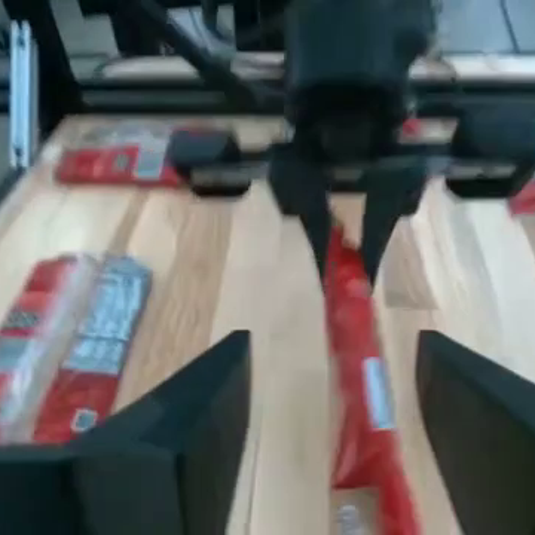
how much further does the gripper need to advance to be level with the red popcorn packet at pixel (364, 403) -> 3.9cm
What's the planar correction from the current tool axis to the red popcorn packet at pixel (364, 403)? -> 1.4cm right, 4.1cm down
